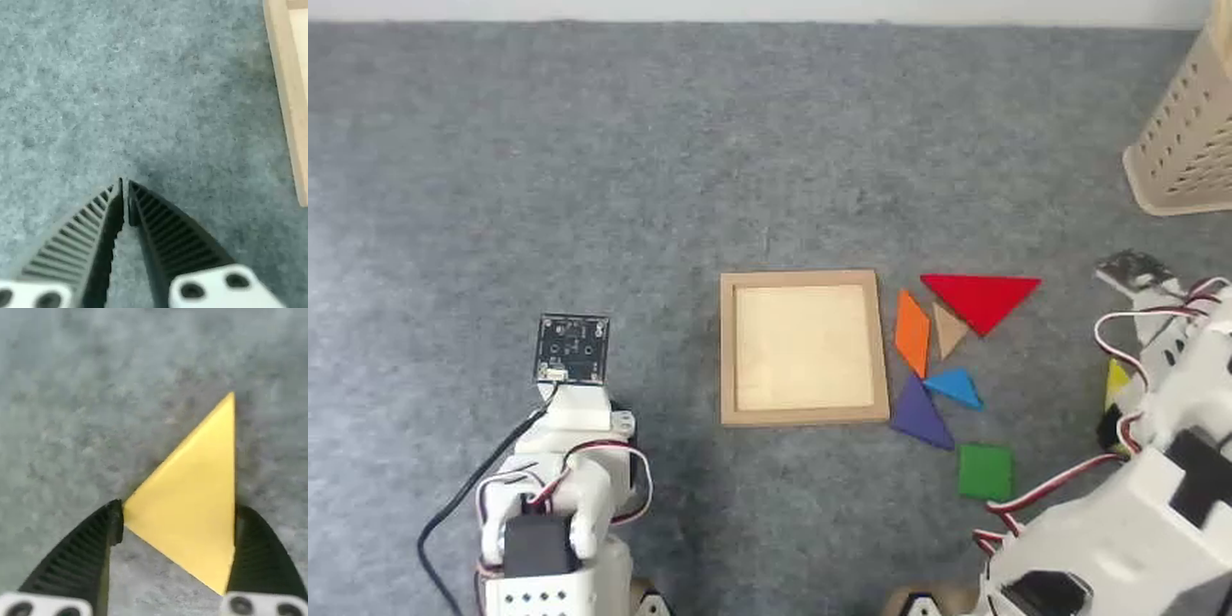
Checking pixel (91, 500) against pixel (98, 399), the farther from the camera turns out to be pixel (91, 500).
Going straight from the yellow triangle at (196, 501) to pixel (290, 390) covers 0.047 m.
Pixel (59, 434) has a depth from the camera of 0.105 m.
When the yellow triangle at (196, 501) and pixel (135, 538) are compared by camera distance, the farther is pixel (135, 538).
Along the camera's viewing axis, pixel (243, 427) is 0.090 m out.
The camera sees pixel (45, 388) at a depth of 0.098 m.
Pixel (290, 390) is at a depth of 0.082 m.
